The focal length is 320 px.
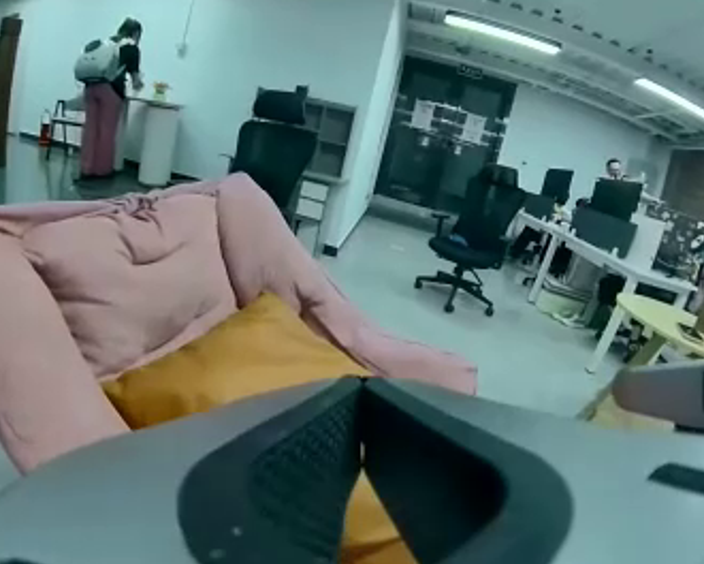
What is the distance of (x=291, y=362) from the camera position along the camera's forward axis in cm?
48.9

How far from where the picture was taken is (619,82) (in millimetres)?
2942

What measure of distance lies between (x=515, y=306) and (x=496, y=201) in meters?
0.95

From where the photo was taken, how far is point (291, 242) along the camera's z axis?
68.7 cm

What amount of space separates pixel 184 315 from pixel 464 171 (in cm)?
458.1

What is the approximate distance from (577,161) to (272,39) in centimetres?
428.8

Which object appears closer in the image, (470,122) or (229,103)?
(229,103)

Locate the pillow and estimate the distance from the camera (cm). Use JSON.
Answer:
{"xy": [235, 359], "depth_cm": 42.6}

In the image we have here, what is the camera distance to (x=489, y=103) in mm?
3980

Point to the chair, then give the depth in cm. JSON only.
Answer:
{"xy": [60, 295], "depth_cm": 28.3}

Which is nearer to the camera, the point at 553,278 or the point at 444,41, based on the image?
the point at 553,278

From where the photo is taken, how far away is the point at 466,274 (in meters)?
2.97

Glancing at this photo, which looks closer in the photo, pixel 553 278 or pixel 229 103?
pixel 229 103

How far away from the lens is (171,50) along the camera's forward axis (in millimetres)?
2308

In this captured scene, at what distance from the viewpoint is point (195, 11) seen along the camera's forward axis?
216.4 centimetres

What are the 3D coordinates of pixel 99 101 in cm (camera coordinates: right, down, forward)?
(-207.4, -137.6, 194.0)

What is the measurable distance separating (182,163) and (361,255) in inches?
74.68

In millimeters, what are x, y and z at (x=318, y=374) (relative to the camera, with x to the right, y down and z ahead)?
(-51, 146, 505)

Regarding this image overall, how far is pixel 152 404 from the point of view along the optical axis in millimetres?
330
